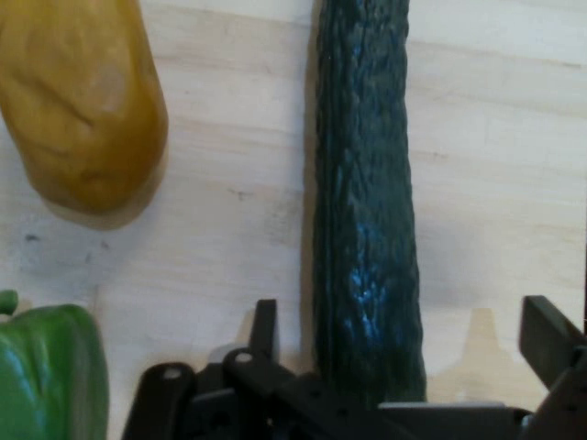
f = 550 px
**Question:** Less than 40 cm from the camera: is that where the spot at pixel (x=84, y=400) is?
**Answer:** Yep

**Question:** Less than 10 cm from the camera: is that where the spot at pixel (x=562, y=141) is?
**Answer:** Nope

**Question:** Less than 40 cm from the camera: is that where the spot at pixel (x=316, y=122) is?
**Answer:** Yep

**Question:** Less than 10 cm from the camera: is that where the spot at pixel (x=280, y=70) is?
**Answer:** Nope

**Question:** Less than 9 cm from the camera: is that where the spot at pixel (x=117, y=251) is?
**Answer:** Nope

